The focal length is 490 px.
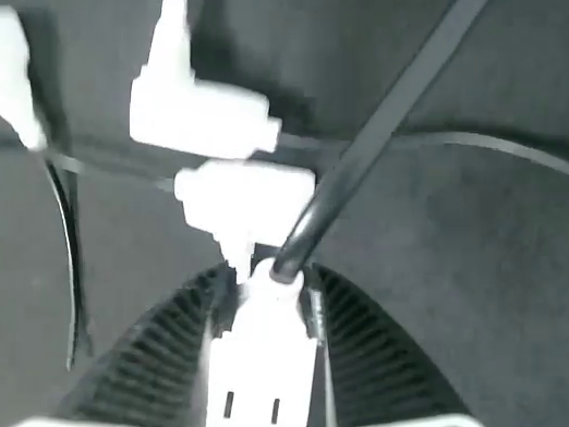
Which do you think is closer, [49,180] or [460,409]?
[460,409]

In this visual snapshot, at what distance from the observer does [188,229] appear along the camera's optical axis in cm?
24.2

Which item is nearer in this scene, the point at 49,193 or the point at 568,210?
the point at 568,210

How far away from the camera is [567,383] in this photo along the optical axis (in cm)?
21.5

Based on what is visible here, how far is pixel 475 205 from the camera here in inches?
7.76

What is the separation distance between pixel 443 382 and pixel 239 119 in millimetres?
126

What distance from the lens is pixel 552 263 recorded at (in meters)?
0.197

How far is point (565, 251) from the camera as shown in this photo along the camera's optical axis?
0.635 ft

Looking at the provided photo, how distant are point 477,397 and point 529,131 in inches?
5.01

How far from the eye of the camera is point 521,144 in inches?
7.21

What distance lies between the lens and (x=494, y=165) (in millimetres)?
189

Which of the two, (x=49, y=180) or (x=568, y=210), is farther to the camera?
(x=49, y=180)

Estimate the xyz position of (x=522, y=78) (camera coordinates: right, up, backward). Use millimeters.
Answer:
(85, 48, -175)

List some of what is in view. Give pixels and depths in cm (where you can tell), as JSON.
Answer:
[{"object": "white plug block", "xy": [243, 192], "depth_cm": 19.6}, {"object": "black cable", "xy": [390, 109]}]

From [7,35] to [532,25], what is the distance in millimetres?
205

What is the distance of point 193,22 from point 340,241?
0.111m

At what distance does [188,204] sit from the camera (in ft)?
0.692

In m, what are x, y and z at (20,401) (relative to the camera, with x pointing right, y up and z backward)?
(-0.178, -0.127, -0.341)
